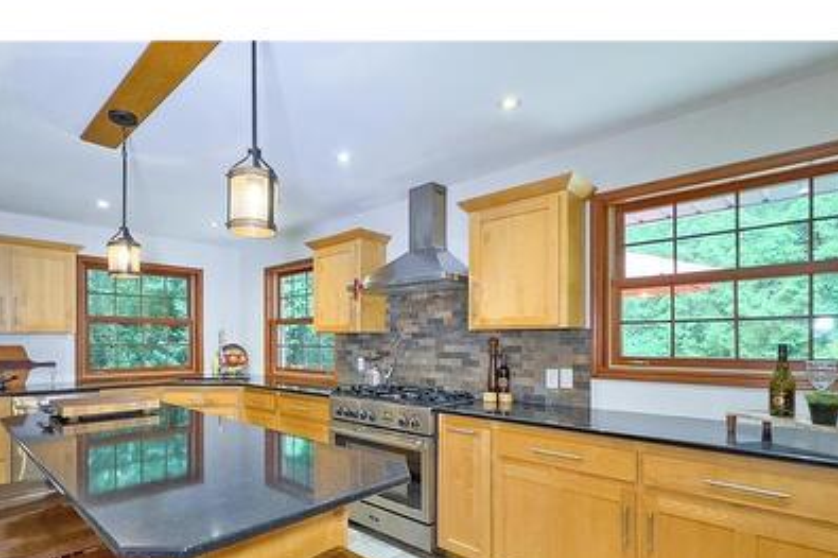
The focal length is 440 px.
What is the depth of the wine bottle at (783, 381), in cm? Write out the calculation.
Opposite edges: (783, 343), (781, 418)
True span ≈ 30.2 cm
Span in pixels = √((783 - 781)² + (418 - 343)²) = 75 px
Distance = focal length × true span / span in pixels = 440 × 30.2 / 75 = 177.2 cm
